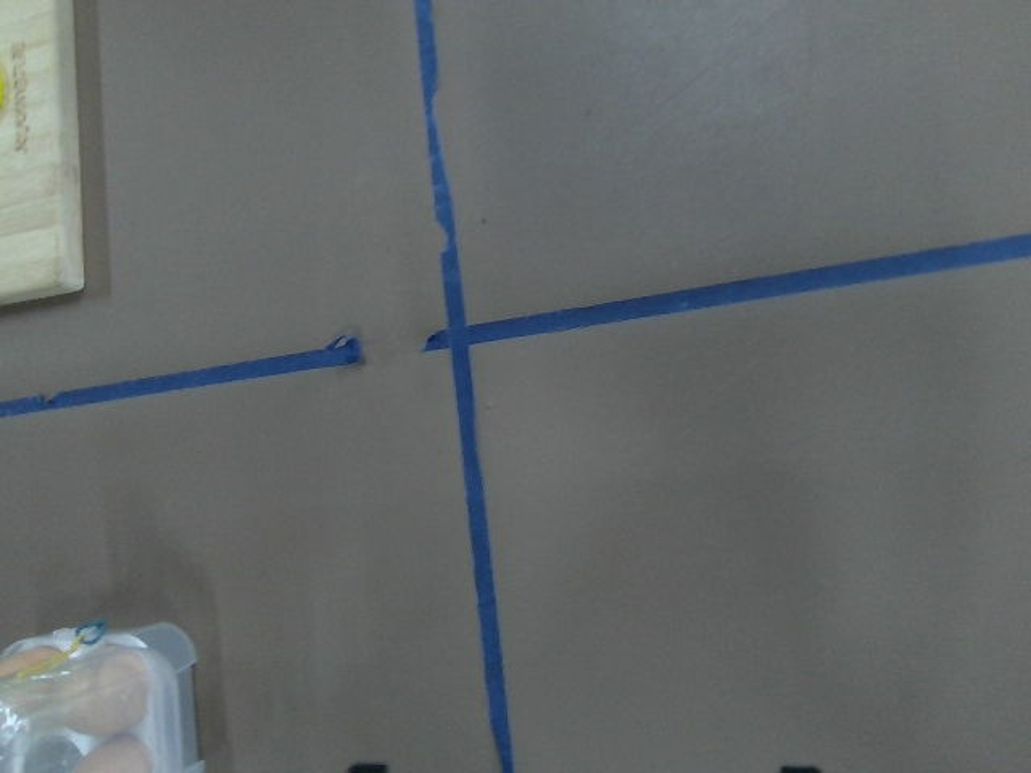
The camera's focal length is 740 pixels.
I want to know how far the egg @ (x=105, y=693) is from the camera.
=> 0.363 m
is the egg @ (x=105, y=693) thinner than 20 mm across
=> no
